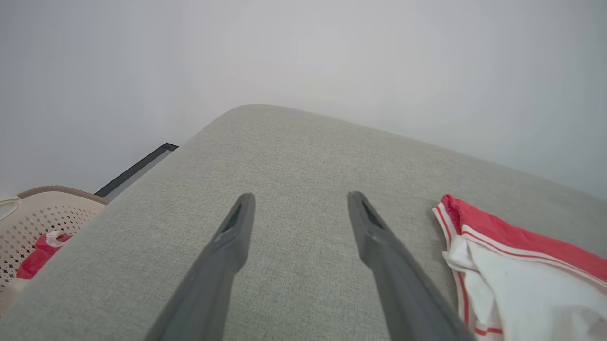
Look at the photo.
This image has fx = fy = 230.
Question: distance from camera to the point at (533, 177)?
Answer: 38.5 cm.

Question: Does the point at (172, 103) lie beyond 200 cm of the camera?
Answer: No.

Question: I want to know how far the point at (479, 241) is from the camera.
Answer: 21.3 cm.

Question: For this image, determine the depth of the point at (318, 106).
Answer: 63.1 cm.

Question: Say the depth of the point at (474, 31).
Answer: 45.9 cm.

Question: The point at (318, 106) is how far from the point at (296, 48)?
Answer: 15.5 cm.

